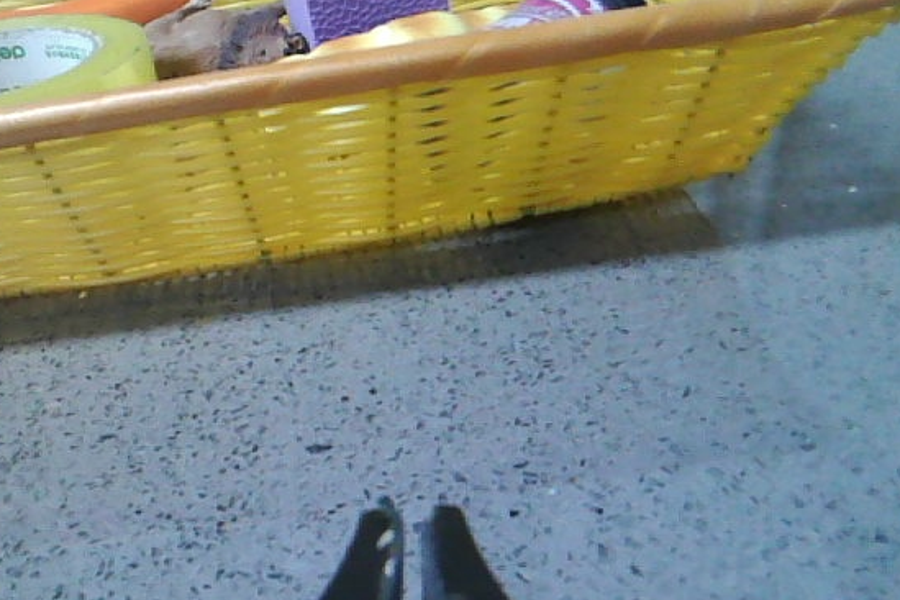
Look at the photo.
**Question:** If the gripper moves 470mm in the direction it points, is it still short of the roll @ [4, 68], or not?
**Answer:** Nope.

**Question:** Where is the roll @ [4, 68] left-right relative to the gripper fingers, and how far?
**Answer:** Left: 150mm.

